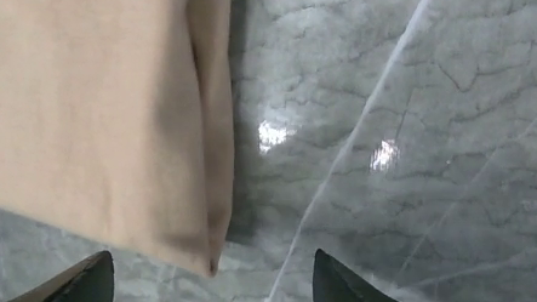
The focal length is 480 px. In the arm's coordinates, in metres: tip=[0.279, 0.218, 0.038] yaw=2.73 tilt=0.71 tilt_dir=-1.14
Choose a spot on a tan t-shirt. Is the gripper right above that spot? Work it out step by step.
Tan t-shirt: pixel (36, 74)
Going straight down, the gripper lands at: (258, 228)
Error right in the image: about -0.086 m
Error up in the image: about 0.050 m
Image right, in the arm's axes = (cos(yaw), sin(yaw)) = (cos(2.73), sin(2.73)) = (-0.916, 0.400)
Image up, in the arm's axes = (-sin(yaw), cos(yaw)) = (-0.400, -0.916)
Move = error right * image right + error up * image up = -0.086 * (-0.916, 0.400) + 0.050 * (-0.400, -0.916) = (0.059, -0.080) m
Goal = tip + move = (0.279, 0.218) + (0.059, -0.080) = (0.338, 0.138) m
Distance to move = sqrt(0.059^2 + (-0.080)^2) = 0.099 m
Lined up (within 0.02 m)? 0.099 >= 0.02, so no
